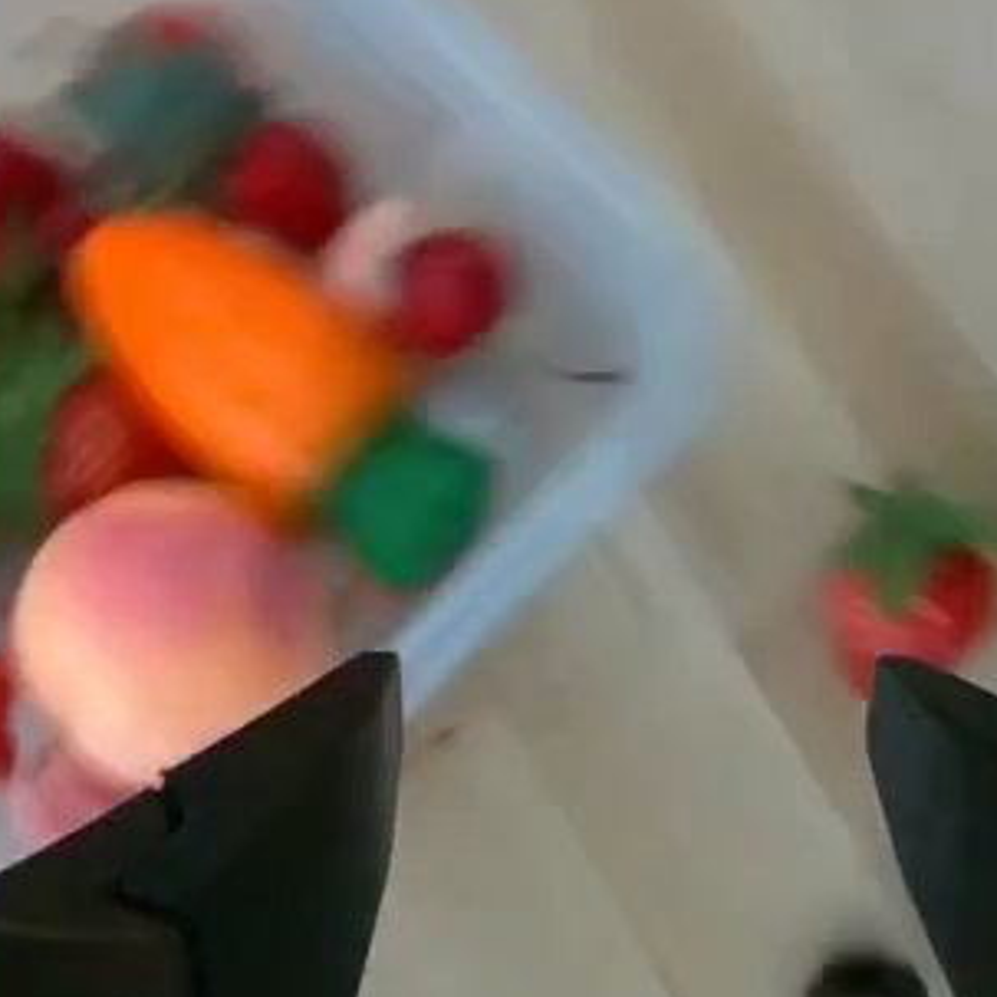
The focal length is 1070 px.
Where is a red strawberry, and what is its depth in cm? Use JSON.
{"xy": [281, 189], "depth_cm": 20.9}
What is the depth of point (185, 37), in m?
0.20
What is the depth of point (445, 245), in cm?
19.3
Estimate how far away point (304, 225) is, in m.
0.21
